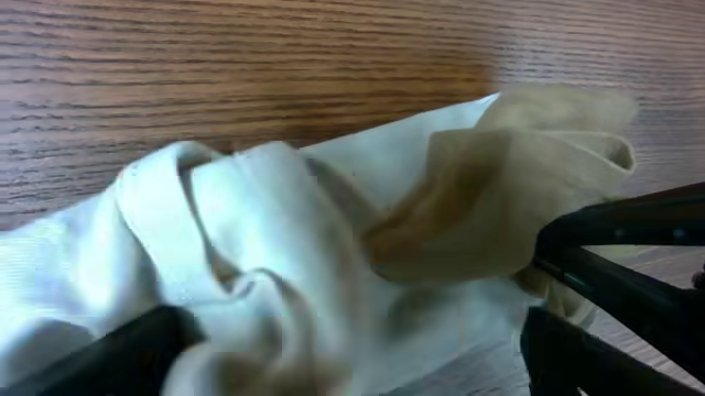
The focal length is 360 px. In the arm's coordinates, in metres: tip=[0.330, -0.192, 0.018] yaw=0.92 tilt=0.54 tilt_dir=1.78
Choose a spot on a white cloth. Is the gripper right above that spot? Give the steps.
White cloth: pixel (253, 242)
Spot straight below the gripper: (328, 302)
Gap right in the picture ≈ -0.022 m
Gap up in the picture ≈ 0.019 m
Picture right, in the arm's axes = (cos(yaw), sin(yaw)) = (cos(0.92), sin(0.92)) = (0.606, 0.796)
Picture up, in the arm's axes = (-sin(yaw), cos(yaw)) = (-0.796, 0.606)
Move = gap right × picture right + gap up × picture up = -0.022 × (0.606, 0.796) + 0.019 × (-0.796, 0.606) = (-0.028, -0.006) m
Target = tip + move = (0.330, -0.192) + (-0.028, -0.006) = (0.302, -0.198) m
Length of the move = √((-0.028)² + (-0.006)²) = 0.029 m
Lined up (within 0.02 m)? 0.029 ≥ 0.02, so no
